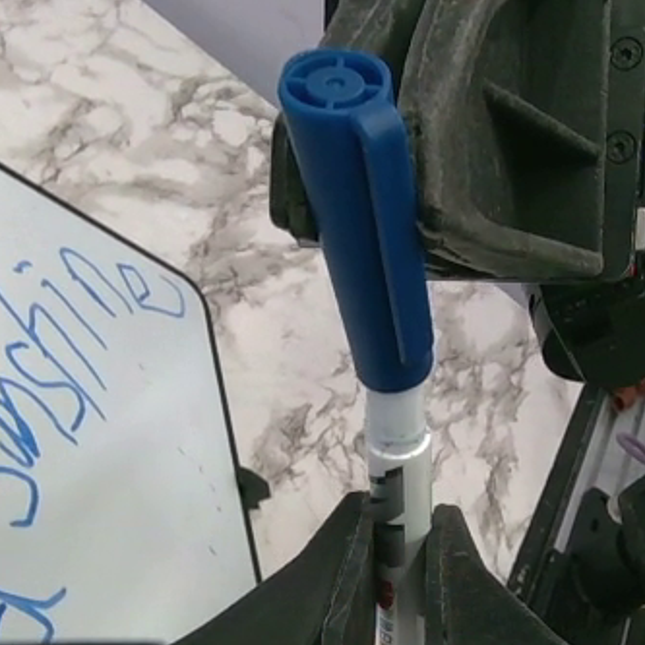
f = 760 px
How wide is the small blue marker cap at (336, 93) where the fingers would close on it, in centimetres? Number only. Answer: 1.2
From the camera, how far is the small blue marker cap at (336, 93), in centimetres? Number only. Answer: 8.0
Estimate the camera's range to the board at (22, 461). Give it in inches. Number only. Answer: 13.8
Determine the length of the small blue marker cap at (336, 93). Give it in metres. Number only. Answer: 0.044
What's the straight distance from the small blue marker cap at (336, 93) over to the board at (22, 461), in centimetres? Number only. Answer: 32.7
